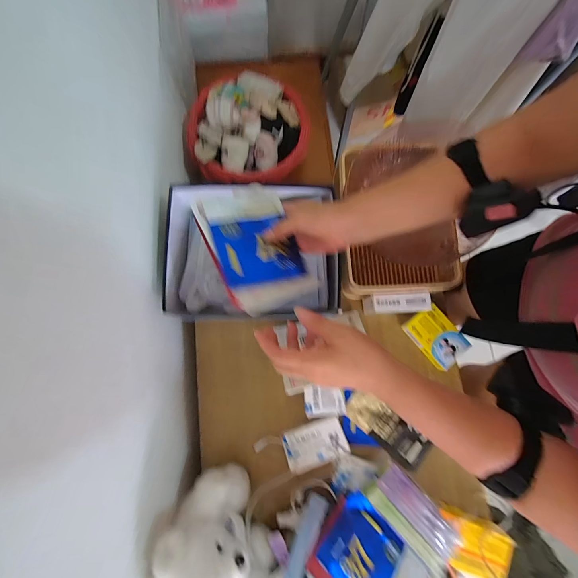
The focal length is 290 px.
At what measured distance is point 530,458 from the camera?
25.5 centimetres

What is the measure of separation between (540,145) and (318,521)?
1.869ft

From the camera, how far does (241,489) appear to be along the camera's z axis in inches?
18.44

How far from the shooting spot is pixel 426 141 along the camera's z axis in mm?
543

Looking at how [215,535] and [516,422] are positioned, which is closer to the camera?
[516,422]

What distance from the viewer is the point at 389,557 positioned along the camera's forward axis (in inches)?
17.26

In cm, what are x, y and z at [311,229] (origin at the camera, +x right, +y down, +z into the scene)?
(2.9, -7.6, 37.2)

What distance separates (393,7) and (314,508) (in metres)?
1.06

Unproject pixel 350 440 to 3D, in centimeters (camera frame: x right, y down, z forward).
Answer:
(11.1, 27.5, 52.9)

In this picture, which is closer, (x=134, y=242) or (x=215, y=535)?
(x=215, y=535)

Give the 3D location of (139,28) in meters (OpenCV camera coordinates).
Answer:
(-0.371, -0.646, 0.725)

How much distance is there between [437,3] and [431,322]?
26.81 inches

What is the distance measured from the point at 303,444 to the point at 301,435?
14mm

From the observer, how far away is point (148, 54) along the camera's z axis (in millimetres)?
774

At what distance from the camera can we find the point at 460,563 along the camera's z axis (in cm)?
47.2

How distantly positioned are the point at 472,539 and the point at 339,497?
0.22 m

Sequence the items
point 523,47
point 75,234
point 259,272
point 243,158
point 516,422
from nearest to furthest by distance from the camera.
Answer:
point 516,422 → point 259,272 → point 523,47 → point 243,158 → point 75,234

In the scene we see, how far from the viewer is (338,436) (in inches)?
20.16

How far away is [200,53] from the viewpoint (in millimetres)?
803

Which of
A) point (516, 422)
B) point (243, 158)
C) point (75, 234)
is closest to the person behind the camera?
point (516, 422)

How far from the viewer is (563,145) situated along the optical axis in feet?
0.86

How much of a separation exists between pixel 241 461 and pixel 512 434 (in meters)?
0.41

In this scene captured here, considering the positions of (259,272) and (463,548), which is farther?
(463,548)
